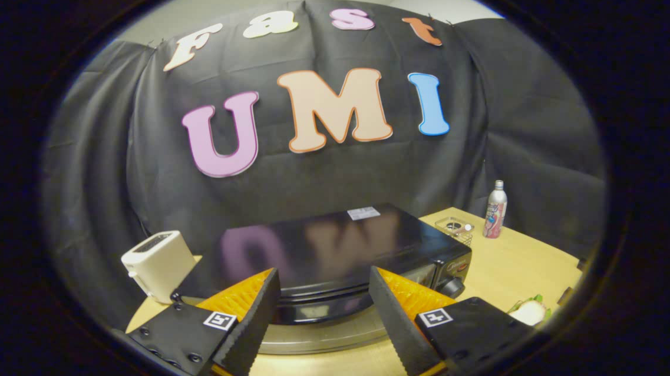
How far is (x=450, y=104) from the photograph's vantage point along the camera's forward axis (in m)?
0.650

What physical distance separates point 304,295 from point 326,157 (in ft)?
1.640

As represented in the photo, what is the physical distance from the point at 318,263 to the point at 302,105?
20.43 inches

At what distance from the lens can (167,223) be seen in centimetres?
53.4

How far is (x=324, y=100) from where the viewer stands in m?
0.541

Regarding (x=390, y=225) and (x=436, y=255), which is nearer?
(x=436, y=255)

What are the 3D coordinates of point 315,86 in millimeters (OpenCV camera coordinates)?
(-58, -366, 527)

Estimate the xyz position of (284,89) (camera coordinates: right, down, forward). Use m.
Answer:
(-0.155, -0.359, 0.518)

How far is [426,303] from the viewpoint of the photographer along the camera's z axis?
80mm

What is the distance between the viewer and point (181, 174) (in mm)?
531

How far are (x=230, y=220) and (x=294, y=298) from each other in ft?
1.836

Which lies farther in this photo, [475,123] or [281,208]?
[475,123]

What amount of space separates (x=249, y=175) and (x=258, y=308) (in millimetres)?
555

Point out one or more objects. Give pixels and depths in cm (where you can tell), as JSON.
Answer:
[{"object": "dark door", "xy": [312, 312], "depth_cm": 12.9}, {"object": "clear plastic container", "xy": [456, 228]}, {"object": "control knob", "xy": [452, 286], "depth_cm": 15.9}, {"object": "slim bottle", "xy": [495, 209]}, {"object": "white pop-up toaster", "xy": [156, 264]}, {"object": "wooden table", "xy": [512, 270]}]

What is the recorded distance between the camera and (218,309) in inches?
2.69

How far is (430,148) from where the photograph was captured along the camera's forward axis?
0.662m

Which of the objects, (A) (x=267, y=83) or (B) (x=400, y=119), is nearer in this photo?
(A) (x=267, y=83)

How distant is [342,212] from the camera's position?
345 mm
